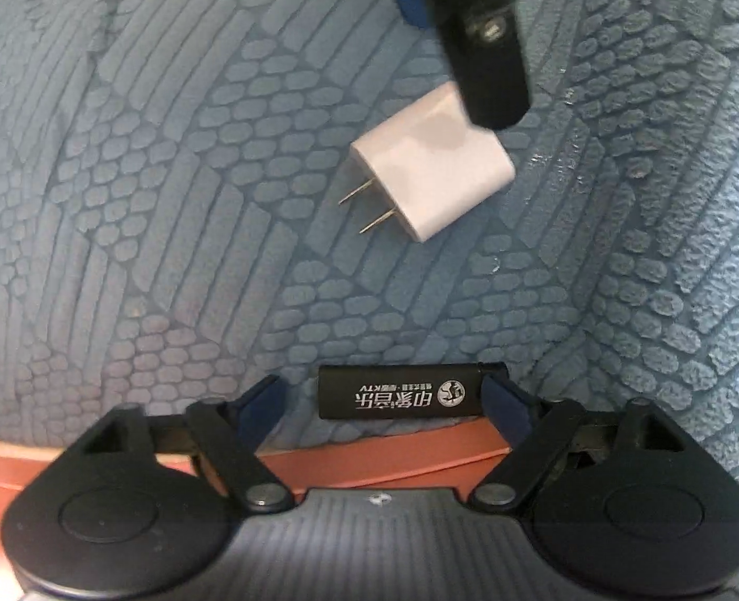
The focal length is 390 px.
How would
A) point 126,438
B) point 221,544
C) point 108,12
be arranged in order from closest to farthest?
point 221,544 < point 126,438 < point 108,12

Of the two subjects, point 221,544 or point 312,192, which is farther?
point 312,192

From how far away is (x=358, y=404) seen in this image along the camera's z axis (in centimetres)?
12.6

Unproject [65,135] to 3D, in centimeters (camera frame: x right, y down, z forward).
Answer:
(-13.6, -7.2, 12.2)

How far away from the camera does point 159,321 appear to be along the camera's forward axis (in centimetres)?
14.6

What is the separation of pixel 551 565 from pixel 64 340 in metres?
0.201

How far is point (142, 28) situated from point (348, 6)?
8.9 centimetres

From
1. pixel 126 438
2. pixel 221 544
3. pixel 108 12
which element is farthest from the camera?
pixel 108 12

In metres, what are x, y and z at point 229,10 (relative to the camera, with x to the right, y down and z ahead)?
(-0.057, -0.116, 0.117)

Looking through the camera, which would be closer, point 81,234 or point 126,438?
point 126,438

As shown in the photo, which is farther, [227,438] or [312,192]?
[312,192]

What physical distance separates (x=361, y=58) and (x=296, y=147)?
0.043 m

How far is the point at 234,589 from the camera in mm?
39

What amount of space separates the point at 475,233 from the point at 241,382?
0.112 meters

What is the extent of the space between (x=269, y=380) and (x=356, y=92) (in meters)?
0.106

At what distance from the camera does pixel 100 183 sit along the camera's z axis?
0.130 meters

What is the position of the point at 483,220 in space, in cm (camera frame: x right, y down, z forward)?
(4.3, -3.0, 14.0)

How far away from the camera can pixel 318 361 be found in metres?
0.155

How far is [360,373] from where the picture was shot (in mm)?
125

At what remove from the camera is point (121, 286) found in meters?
0.141

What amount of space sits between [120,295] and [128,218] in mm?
33

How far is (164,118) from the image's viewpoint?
127mm

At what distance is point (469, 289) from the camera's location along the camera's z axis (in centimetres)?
14.8
